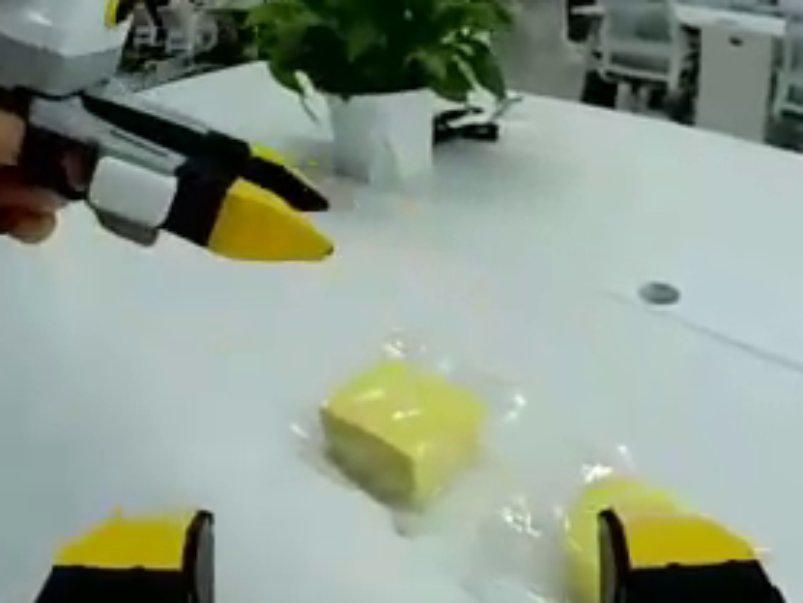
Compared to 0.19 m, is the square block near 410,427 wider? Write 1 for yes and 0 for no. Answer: 0
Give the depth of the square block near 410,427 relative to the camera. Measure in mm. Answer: 369 mm
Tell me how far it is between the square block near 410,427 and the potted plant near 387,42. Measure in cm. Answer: 54 cm
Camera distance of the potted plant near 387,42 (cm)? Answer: 75 cm
